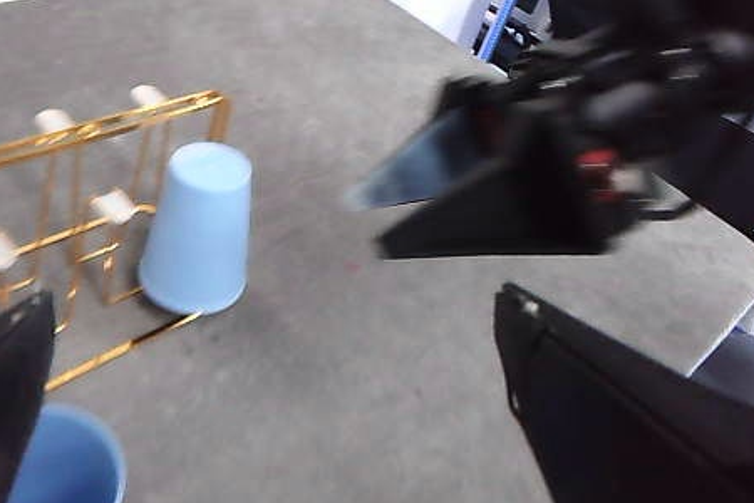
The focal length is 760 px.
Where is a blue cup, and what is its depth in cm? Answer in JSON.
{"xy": [193, 265], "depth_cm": 55.2}
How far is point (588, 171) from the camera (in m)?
0.300
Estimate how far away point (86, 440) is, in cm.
40.9
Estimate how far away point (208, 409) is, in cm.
54.8
